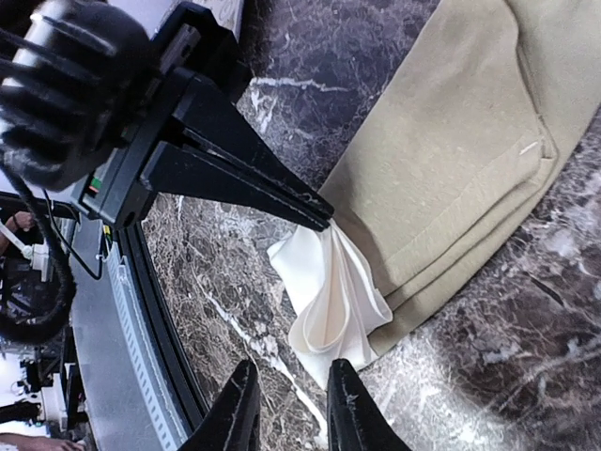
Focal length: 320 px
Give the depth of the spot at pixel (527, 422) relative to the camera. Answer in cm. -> 8.7
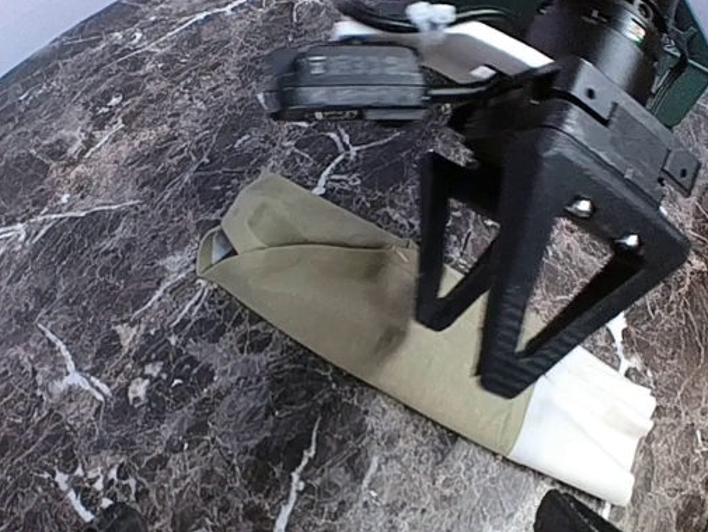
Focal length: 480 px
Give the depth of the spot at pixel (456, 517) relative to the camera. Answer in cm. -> 21.4
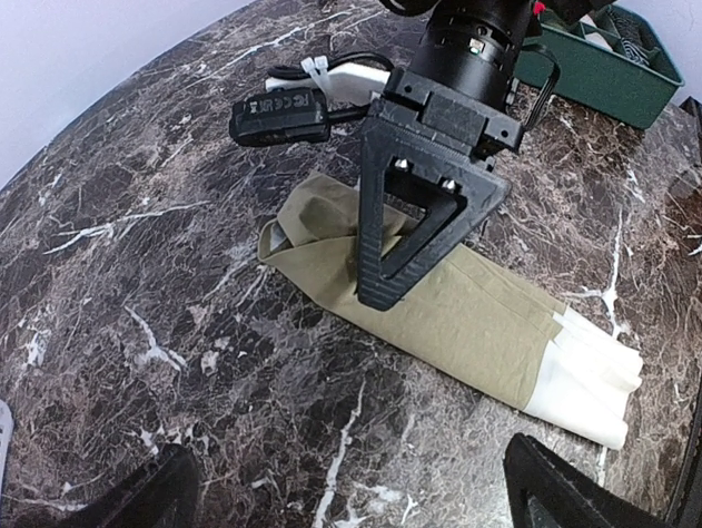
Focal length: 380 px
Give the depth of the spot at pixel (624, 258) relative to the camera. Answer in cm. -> 26.3
